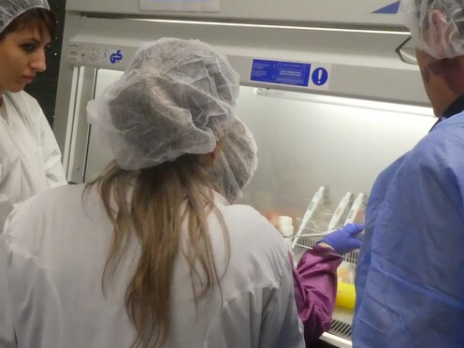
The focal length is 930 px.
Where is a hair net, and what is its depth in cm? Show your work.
Location: (167, 104)
Endpoints: (106, 140), (228, 66)
Size in pixels = sqrt((228 - 106)^2 + (140 - 66)^2) = 143 px
Real size ≈ 25.1 cm
Distance from the camera = focal length * real size / size in pixels = 930 * 25.1 / 143 = 163.2 cm
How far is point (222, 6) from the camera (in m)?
2.46
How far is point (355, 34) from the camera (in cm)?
222.4
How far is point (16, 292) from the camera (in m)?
1.66
